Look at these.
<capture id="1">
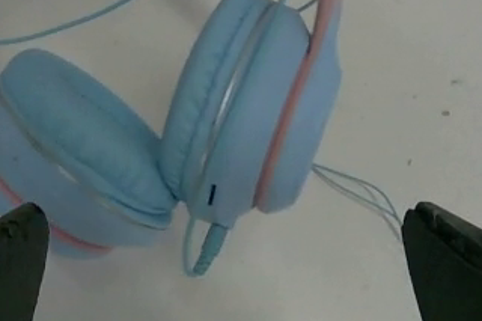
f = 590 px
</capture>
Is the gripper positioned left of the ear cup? No.
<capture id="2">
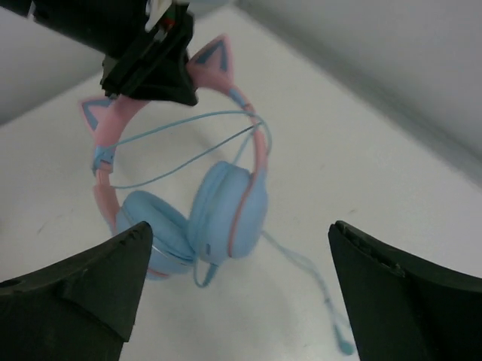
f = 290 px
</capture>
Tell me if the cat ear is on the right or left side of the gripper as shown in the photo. Left.
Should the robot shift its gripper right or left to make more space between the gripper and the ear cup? Right.
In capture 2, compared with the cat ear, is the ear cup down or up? Down.
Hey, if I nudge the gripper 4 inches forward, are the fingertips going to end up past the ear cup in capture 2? Yes.
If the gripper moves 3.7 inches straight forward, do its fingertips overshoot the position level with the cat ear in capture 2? No.
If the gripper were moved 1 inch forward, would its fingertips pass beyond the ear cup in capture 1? No.
